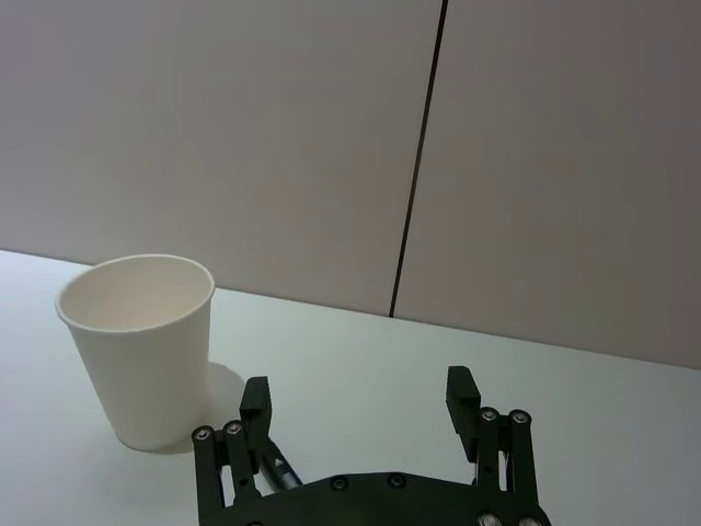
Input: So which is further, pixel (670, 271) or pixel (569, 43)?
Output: pixel (670, 271)
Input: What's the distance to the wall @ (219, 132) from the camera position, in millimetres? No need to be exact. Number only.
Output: 393
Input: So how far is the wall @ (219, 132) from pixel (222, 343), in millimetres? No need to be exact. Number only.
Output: 196
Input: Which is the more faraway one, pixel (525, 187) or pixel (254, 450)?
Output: pixel (525, 187)
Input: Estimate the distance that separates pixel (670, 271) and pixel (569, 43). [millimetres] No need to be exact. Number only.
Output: 219
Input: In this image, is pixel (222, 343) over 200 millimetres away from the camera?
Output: yes
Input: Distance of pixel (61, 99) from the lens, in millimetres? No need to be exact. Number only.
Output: 404
